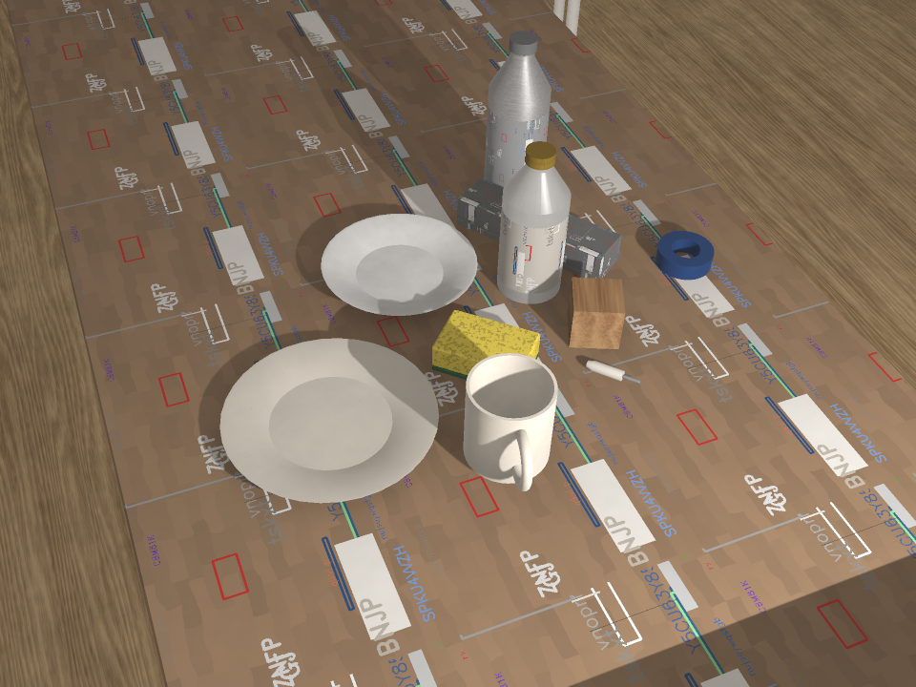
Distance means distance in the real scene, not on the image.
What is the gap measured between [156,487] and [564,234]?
469mm

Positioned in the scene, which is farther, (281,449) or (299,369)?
(299,369)

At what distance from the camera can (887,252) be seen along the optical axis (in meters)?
2.33

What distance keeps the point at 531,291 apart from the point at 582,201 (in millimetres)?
194

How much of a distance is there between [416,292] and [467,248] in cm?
8.0

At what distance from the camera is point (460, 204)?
1.21m

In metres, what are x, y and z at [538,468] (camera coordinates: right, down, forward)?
(0.073, 0.113, 0.969)

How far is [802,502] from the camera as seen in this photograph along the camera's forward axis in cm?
96.0

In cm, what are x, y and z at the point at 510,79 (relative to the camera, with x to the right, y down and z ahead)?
(5.6, -28.3, 114.6)

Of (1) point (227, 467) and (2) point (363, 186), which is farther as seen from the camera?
(2) point (363, 186)

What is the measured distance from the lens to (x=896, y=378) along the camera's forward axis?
3.517 feet

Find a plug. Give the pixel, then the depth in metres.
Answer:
[609, 371], 1.056 metres

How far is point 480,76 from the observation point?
1456mm

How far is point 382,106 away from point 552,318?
0.44 meters

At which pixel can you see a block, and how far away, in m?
[595, 313], 1.057 m

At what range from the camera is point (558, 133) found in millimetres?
1365

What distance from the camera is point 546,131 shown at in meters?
1.20

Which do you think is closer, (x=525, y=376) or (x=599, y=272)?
(x=525, y=376)

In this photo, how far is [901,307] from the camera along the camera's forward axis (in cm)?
220.2
